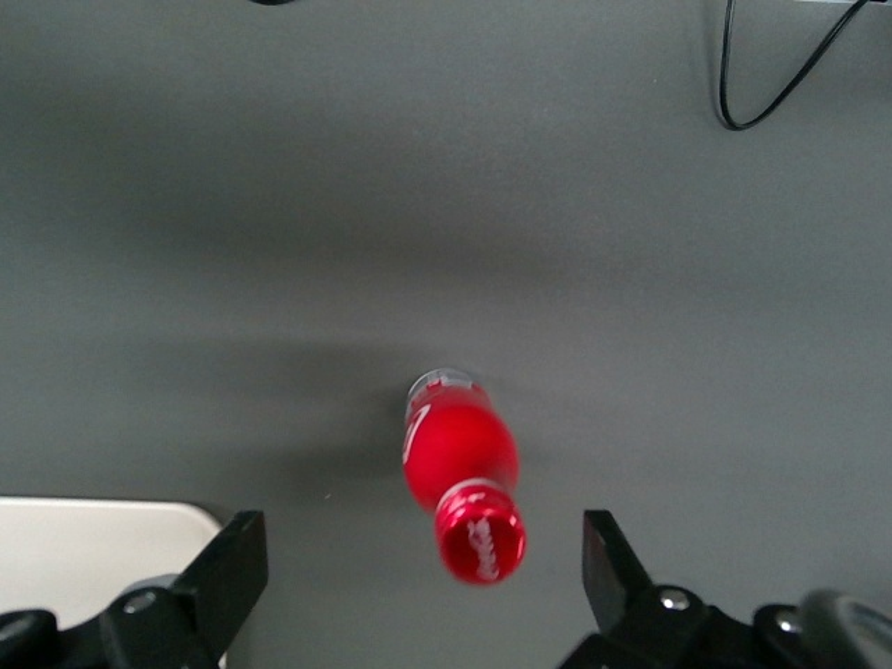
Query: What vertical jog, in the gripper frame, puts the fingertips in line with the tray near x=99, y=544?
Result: down by 0.099 m
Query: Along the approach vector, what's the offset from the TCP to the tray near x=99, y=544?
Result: roughly 0.164 m
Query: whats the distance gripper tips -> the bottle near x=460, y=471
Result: roughly 0.043 m
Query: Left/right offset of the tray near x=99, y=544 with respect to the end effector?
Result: left by 0.211 m
